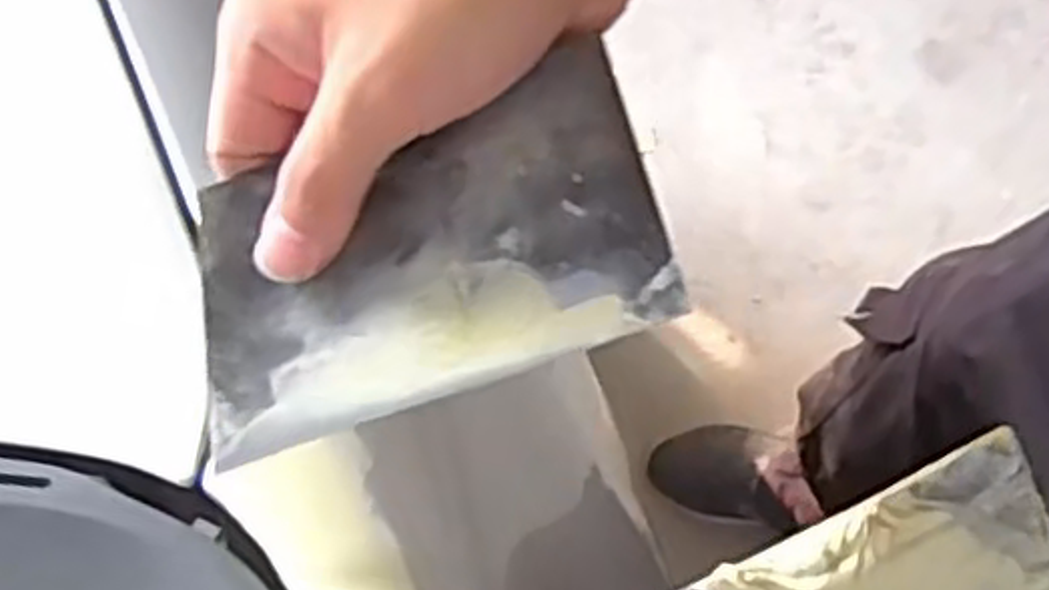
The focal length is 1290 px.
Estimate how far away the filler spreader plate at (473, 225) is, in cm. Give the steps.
Edge pixels: (206, 330), (649, 176)
Actual span ≈ 12.3 cm
Span in the image = sqrt((649 - 206)^2 + (330 - 176)^2) = 469 px
Distance from the camera = focal length * actual span / span in the image = 1290 * 12.3 / 469 = 33.8 cm
